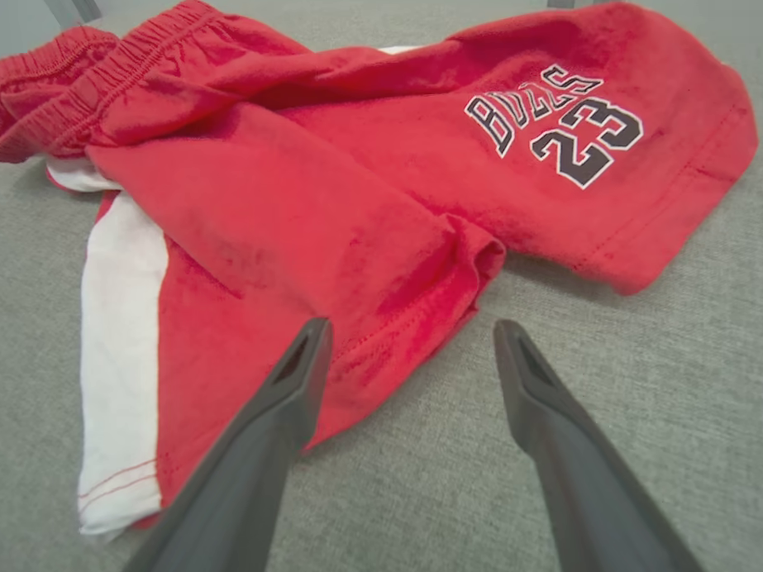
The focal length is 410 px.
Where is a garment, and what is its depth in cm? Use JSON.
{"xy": [333, 174], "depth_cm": 14.3}
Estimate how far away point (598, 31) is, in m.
0.164
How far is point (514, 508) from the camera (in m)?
0.109
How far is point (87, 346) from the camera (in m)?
0.151
